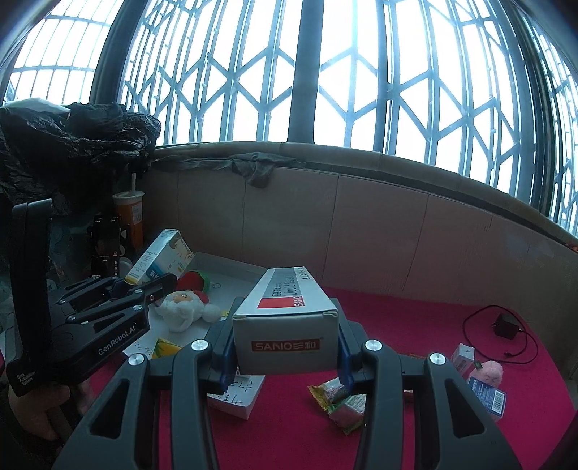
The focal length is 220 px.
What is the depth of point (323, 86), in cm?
54.4
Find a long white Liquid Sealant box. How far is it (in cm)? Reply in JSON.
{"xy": [285, 325], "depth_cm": 8.1}
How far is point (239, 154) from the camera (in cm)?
47.6
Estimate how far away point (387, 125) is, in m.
0.517
